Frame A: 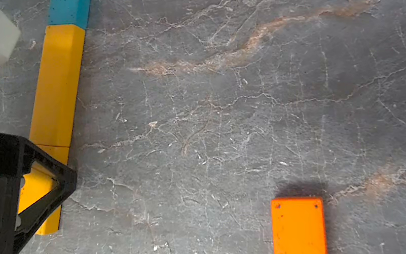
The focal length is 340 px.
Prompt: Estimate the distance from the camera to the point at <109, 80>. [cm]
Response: The depth of the point at <109, 80> is 27.0 cm.

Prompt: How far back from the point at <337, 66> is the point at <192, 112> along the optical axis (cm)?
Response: Subtracting the depth of the point at <337, 66> from that of the point at <192, 112> gives 3.3 cm.

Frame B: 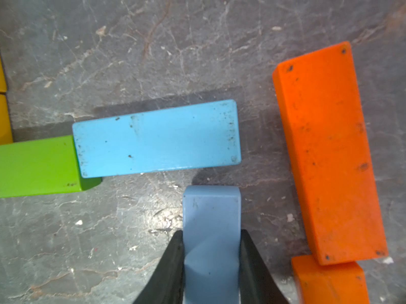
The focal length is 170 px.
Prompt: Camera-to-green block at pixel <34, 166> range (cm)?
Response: The camera is separated from the green block at pixel <34, 166> by 10.3 cm.

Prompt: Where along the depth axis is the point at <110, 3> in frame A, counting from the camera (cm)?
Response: Seen from the camera, the point at <110, 3> in frame A lies at a depth of 27.6 cm.

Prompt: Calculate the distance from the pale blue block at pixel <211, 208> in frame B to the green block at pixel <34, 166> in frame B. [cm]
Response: The Euclidean distance from the pale blue block at pixel <211, 208> in frame B to the green block at pixel <34, 166> in frame B measures 10.4 cm.

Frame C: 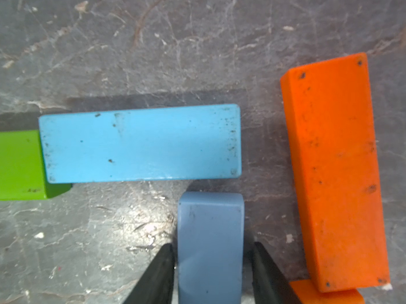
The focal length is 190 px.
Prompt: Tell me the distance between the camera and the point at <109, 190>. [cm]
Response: The point at <109, 190> appears at a camera distance of 10.4 cm.

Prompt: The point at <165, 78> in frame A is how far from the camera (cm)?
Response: Relative to the camera, the point at <165, 78> in frame A sits at a depth of 25.1 cm.

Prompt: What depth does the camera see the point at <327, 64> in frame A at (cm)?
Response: The point at <327, 64> in frame A appears at a camera distance of 21.0 cm.

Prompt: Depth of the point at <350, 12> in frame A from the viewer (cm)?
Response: Looking through the camera, the point at <350, 12> in frame A is about 20.7 cm away.

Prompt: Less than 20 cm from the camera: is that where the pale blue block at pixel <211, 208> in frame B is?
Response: Yes.

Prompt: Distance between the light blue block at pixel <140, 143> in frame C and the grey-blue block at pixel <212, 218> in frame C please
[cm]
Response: The Euclidean distance from the light blue block at pixel <140, 143> in frame C to the grey-blue block at pixel <212, 218> in frame C measures 4.4 cm.

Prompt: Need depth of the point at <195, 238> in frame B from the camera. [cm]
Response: The camera sees the point at <195, 238> in frame B at a depth of 8.6 cm.

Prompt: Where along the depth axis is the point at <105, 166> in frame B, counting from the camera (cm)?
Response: The distance from the camera to the point at <105, 166> in frame B is 9.5 cm.

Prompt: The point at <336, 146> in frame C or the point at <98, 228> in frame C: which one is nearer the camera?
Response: Between the point at <336, 146> in frame C and the point at <98, 228> in frame C, the one closer to the camera is the point at <336, 146> in frame C.

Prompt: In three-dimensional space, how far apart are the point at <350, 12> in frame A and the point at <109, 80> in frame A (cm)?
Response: Measured point to point, the point at <350, 12> in frame A and the point at <109, 80> in frame A are 18.1 cm apart.

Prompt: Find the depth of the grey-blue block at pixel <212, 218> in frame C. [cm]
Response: The camera sees the grey-blue block at pixel <212, 218> in frame C at a depth of 8.5 cm.

